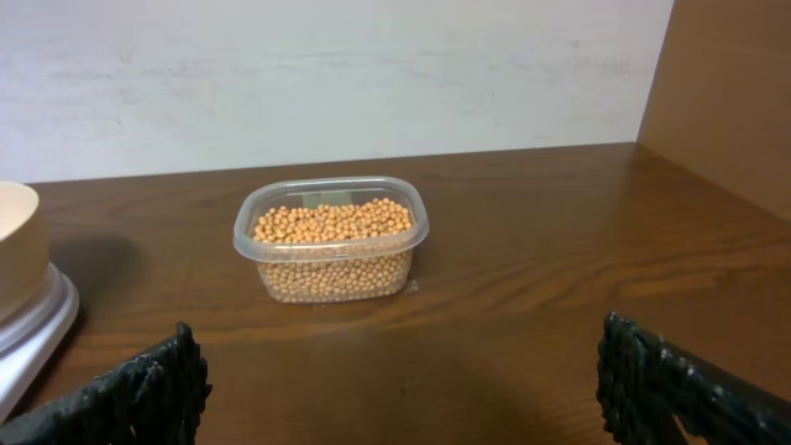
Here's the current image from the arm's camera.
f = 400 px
<question>Does the scale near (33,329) lie left or right of the jaws?</question>
<answer>The answer is left.</answer>
<question>How far is the scale beyond where the jaws currently end, along the gripper axis?</question>
<answer>It's 0.156 m.</answer>
